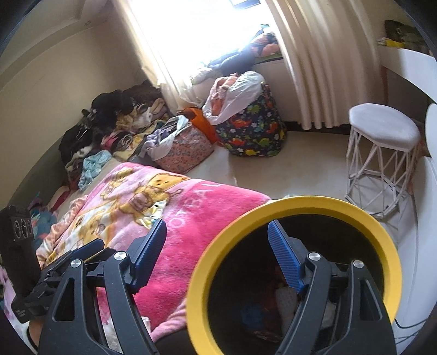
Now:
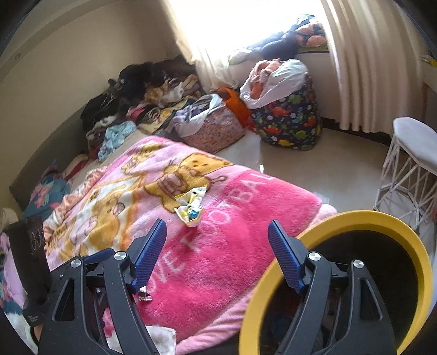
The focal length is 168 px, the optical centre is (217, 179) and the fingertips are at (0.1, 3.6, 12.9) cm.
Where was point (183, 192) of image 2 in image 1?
[149, 207]
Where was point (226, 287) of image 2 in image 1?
[184, 277]
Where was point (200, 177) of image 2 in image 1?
[162, 193]
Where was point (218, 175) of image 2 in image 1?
[176, 189]
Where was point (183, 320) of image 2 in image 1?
[153, 308]
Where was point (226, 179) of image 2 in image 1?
[182, 191]
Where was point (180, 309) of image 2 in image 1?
[150, 299]
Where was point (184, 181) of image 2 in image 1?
[150, 198]
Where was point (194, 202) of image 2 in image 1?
[156, 213]
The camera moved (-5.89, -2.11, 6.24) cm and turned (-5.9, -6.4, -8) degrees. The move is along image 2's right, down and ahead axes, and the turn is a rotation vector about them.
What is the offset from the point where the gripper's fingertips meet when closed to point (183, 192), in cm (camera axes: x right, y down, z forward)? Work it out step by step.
In image 1: (149, 207)
Lens distortion: too large to triangulate
Depth by eye: about 37.2 cm
Right of the camera = (x - centre x) * depth / focal length = (183 - 217) * 37.2 / 168 = -7.5 cm
Down from the camera = (y - centre y) * depth / focal length = (192 - 179) * 37.2 / 168 = 2.9 cm
Offset = (right, down, depth) - fingertips = (-7.5, 2.9, 37.2) - (0.1, 3.6, 12.9) = (-7.6, -0.7, 24.3) cm
Between the fingers? no
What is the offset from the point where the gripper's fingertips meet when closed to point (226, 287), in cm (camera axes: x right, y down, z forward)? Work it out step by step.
In image 1: (184, 277)
Lens distortion: too large to triangulate
Depth by eye: about 19.5 cm
Right of the camera: about 1.2 cm
Down from the camera: about 14.9 cm
Offset = (right, down, depth) - fingertips = (1.2, 14.9, 19.5) - (0.1, 3.6, 12.9) = (1.1, 11.3, 6.6) cm
Between the fingers? no
